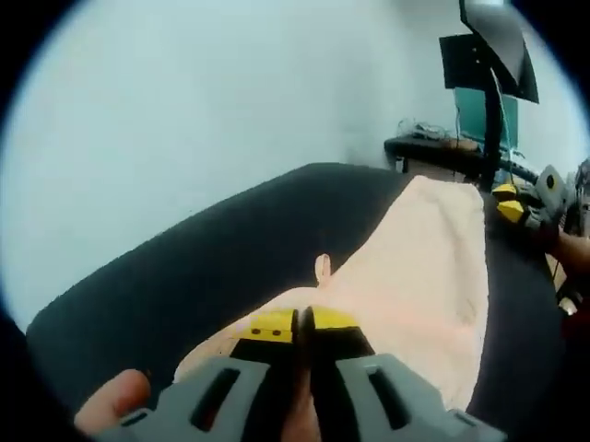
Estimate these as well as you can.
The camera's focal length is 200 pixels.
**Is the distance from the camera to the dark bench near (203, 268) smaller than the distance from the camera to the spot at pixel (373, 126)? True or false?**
true

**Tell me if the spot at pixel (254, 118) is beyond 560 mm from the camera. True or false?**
false

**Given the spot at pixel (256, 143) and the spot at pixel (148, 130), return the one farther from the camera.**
The more distant is the spot at pixel (256, 143).

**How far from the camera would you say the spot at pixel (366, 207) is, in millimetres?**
I'd estimate 315 mm.

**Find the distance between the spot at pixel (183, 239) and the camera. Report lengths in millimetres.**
The camera is 305 mm from the spot at pixel (183, 239).

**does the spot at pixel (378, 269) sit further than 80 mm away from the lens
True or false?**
true

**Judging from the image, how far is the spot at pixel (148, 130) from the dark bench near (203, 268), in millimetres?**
Somewhere around 304 mm.

